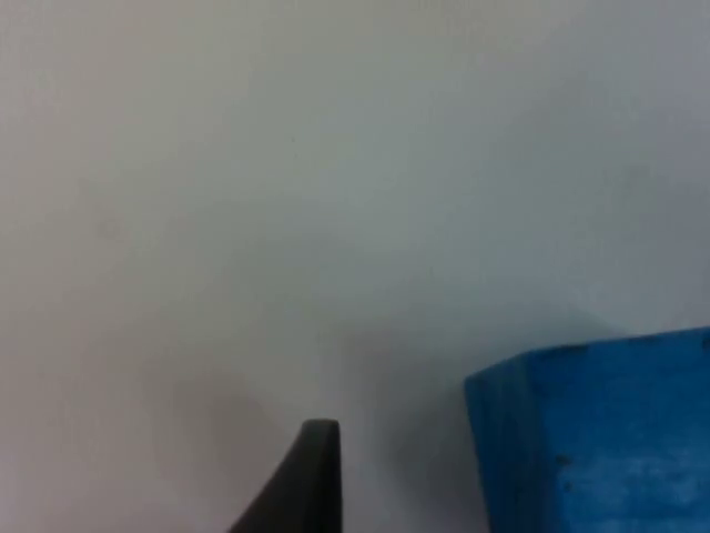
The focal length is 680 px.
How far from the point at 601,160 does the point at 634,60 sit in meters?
0.029

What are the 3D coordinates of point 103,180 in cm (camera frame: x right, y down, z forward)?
(-6.0, -2.3, 16.1)

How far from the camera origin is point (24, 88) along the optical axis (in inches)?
6.57

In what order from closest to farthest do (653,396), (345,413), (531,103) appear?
(653,396) → (345,413) → (531,103)

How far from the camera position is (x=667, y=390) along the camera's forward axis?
98mm

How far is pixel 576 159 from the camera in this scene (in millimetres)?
164

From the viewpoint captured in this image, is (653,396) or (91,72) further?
(91,72)

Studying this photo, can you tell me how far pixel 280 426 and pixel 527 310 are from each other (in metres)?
0.061

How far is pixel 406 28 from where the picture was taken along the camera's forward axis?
6.79 inches

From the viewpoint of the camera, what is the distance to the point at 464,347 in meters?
0.152

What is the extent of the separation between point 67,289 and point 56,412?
0.027 m

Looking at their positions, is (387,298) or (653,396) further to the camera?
(387,298)

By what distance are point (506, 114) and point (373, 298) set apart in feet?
0.185

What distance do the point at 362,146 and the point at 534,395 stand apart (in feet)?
0.281

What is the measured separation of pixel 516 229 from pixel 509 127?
0.086 ft

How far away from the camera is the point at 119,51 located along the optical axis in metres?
0.170

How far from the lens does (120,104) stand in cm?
16.6

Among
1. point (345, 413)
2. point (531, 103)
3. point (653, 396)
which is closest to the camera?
point (653, 396)

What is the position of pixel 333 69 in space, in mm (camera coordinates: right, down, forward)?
(-6, -52, 169)

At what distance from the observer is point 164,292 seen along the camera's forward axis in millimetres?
154

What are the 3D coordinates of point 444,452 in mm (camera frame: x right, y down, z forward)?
(18, 37, 145)

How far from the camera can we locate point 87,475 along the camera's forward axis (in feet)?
0.471

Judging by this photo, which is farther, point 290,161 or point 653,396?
point 290,161
